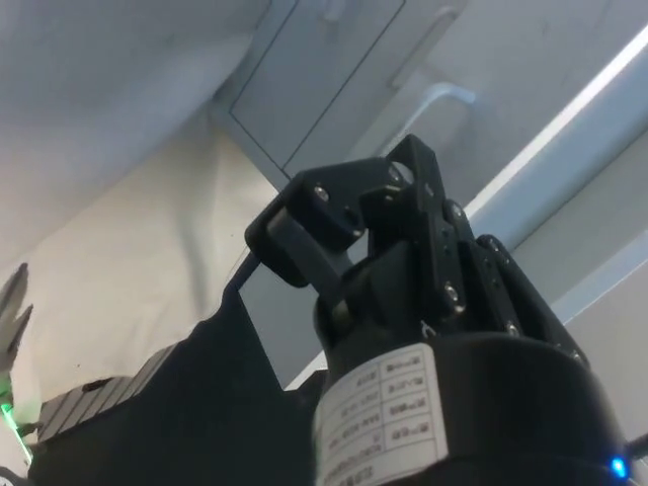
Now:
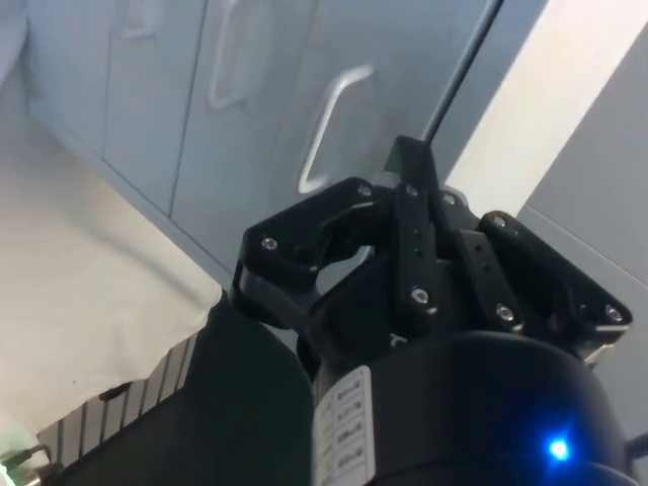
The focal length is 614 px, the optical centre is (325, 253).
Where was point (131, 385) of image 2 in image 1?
[109, 381]
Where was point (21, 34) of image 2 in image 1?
[245, 51]
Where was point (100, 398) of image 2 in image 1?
[83, 388]
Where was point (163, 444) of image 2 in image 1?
[111, 448]
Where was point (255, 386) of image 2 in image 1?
[210, 406]
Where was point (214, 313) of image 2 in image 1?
[200, 328]
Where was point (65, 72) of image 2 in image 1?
[275, 92]
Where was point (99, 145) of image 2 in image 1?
[284, 159]
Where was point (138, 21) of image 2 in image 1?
[391, 78]
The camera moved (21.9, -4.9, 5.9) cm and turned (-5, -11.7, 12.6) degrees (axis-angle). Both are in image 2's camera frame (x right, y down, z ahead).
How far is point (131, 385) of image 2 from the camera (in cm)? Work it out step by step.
Same point in image 1: (109, 381)
Lens distortion: small
With the camera's turn undone = (109, 381) rotated by (5, 11.7, -12.6) degrees = (269, 350)
Disparity in x = 269 - 131 = 138 px
Pixels from centre = 269 - 325 = -56 px
Depth = (focal length * move right - pixels from centre * move ahead) / disparity = (614 * 21.9 - (-56) * 5.9) / 138 = (13446.6 - (-330.4)) / 138 = 13777 / 138 = 99.8 cm
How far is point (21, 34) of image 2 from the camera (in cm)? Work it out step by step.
Same point in image 1: (245, 51)
Lens distortion: small
With the camera's turn undone = (245, 51) rotated by (5, 11.7, -12.6) degrees = (321, 2)
Disparity in x = 321 - 21 = 300 px
Pixels from centre = 321 - 325 = -4 px
Depth = (focal length * move right - pixels from centre * move ahead) / disparity = (614 * 21.9 - (-4) * 5.9) / 300 = (13446.6 - (-23.6)) / 300 = 13470.2 / 300 = 44.9 cm
